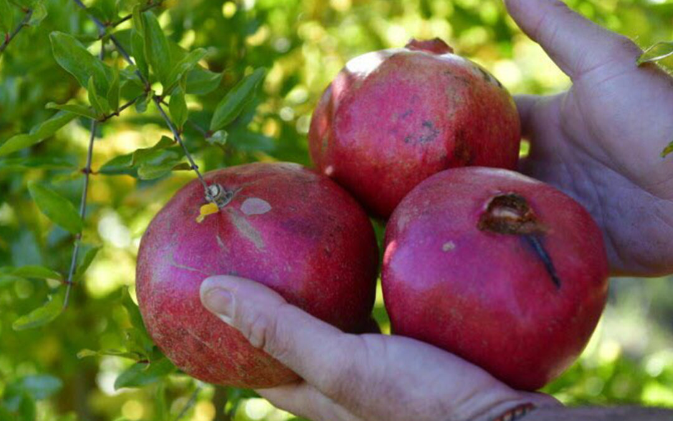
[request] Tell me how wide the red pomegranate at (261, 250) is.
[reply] roughly 10.0 cm
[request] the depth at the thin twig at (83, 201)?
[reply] Around 55.1 cm.
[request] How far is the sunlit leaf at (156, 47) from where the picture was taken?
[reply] It's about 51.6 cm away.
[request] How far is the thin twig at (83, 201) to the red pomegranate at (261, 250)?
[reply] Around 9.3 cm, point to point.
